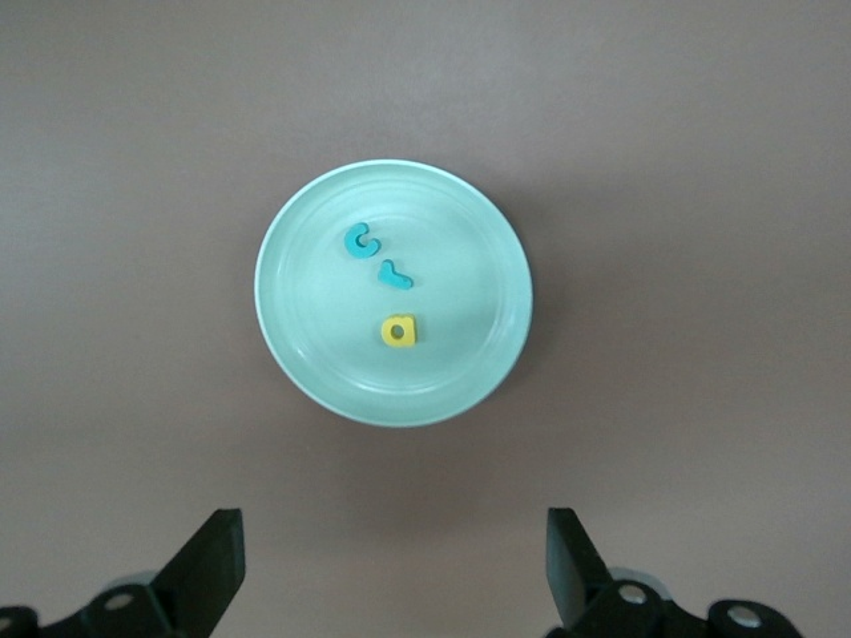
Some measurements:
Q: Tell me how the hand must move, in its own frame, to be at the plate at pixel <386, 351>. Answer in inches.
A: left 0.9, up 0.9 and forward 9.1
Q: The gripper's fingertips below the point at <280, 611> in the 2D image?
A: no
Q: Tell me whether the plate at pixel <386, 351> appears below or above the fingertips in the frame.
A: above
